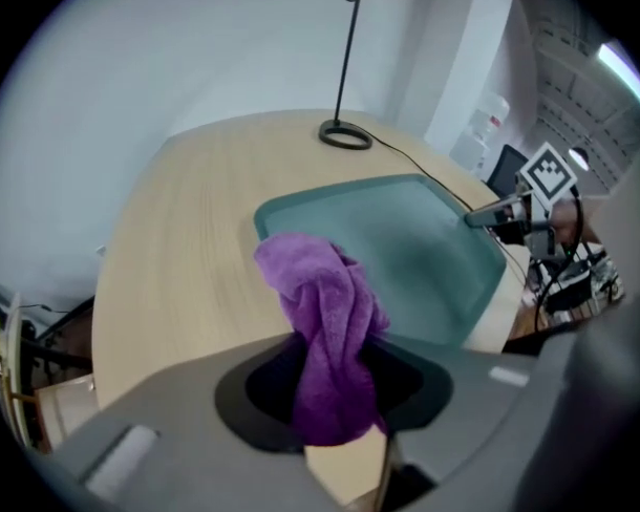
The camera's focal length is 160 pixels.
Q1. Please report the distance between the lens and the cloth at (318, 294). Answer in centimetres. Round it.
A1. 11 centimetres

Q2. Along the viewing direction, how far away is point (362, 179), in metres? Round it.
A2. 0.24 metres

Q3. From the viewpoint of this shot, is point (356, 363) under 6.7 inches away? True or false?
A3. true

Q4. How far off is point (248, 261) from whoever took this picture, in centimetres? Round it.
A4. 15 centimetres

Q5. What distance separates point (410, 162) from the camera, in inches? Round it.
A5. 14 inches

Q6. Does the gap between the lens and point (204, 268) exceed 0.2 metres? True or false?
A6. false

